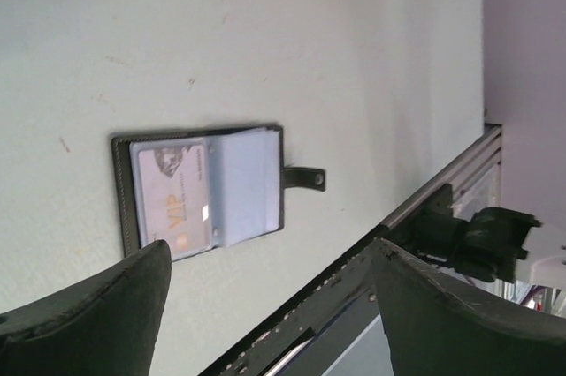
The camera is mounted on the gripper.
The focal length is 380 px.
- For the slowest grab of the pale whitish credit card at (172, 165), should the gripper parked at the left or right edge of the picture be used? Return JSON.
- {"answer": "right"}
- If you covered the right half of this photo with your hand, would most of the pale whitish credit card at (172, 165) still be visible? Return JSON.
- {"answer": "yes"}
